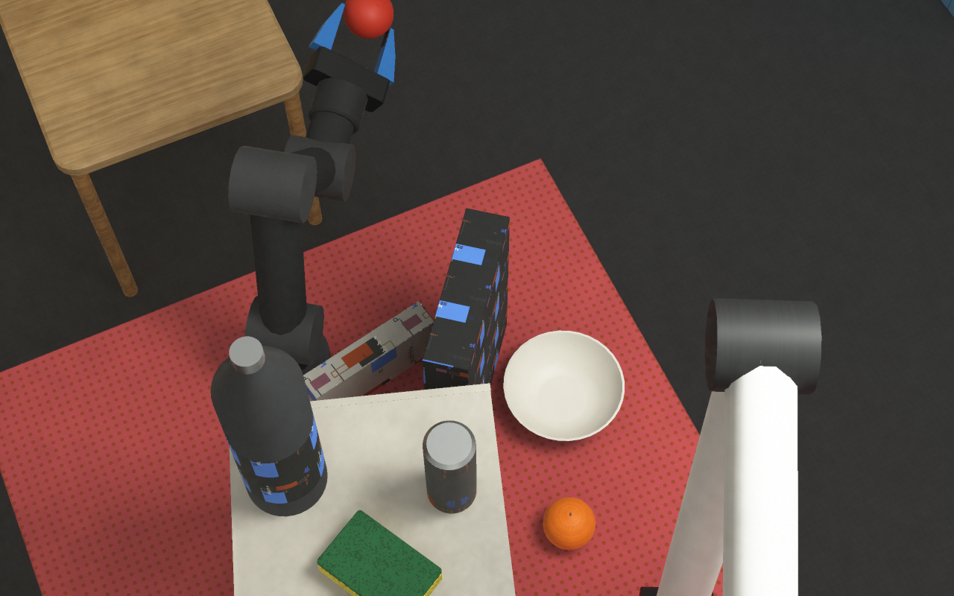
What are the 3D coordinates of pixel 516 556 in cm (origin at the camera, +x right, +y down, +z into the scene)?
(4.9, 32.2, 188.5)

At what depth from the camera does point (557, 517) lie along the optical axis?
1848 millimetres

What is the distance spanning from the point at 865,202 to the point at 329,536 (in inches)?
68.00

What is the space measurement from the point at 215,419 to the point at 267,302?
0.219m

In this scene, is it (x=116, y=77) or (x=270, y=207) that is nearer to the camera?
(x=270, y=207)

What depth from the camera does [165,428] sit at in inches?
77.45

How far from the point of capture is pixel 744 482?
116.3 cm

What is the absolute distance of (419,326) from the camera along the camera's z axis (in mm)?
1940

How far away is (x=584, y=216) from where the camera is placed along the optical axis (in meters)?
2.973

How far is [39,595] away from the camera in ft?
8.604

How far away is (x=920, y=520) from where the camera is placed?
105.45 inches

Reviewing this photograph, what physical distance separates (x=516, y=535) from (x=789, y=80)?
1552 millimetres

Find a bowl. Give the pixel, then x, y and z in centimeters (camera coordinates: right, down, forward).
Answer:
[563, 385], at (11.4, 11.5, 198.9)

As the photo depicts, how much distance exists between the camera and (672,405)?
1979 mm

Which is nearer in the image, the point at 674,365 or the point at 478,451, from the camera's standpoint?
the point at 478,451

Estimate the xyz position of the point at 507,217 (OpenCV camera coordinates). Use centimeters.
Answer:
(3.6, -9.4, 178.4)

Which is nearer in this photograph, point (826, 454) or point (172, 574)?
point (172, 574)

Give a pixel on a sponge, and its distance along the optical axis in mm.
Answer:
(377, 562), 1549 mm

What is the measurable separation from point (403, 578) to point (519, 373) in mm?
491
